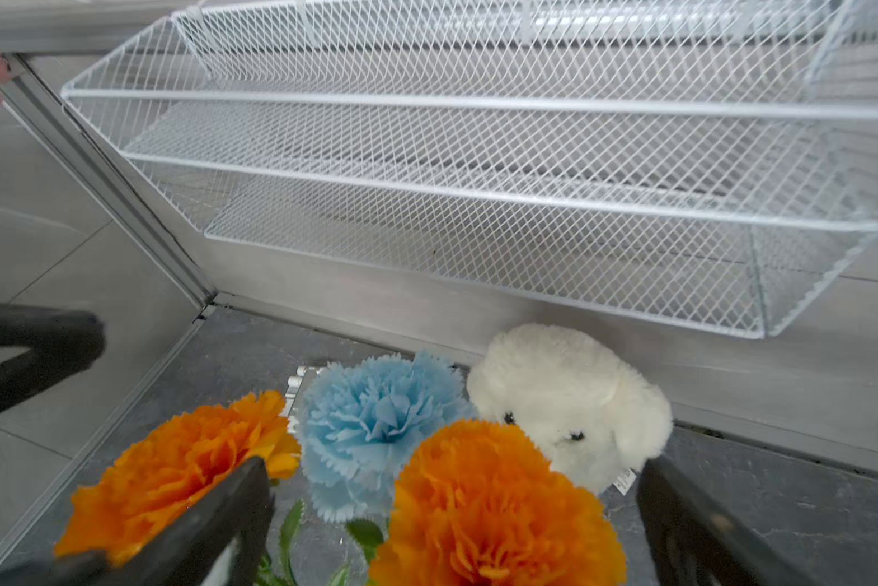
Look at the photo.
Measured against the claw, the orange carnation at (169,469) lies left.
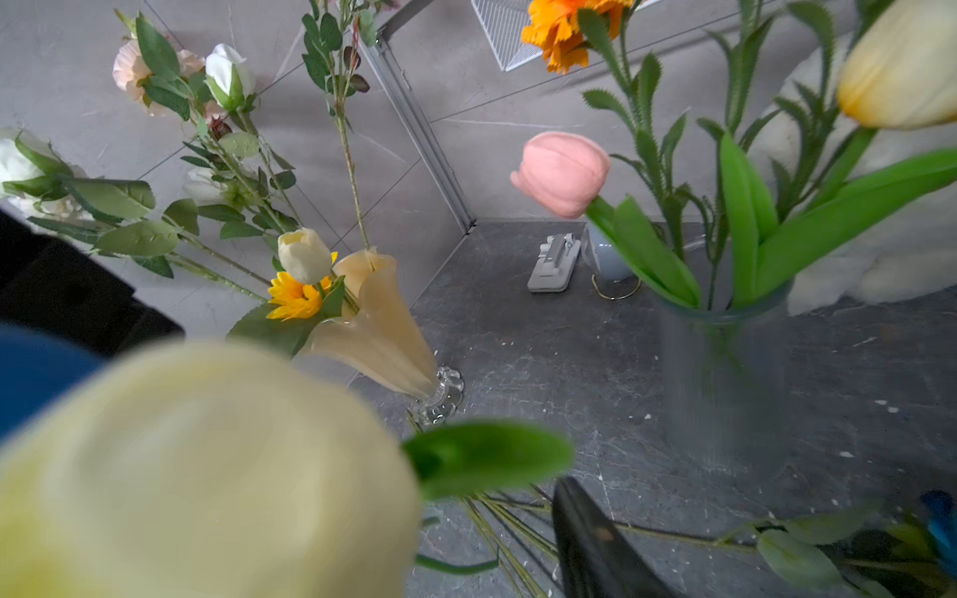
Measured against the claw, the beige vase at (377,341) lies left.
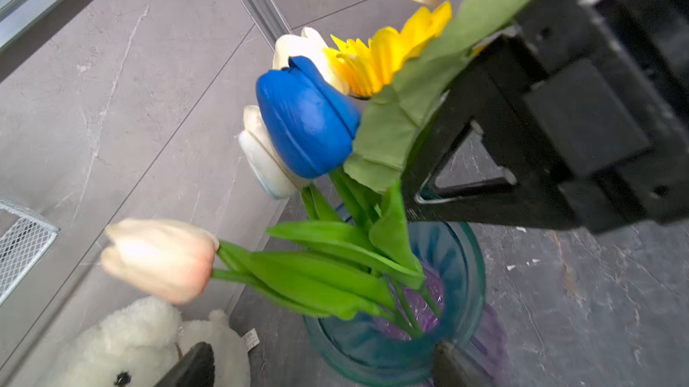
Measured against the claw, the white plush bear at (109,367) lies left.
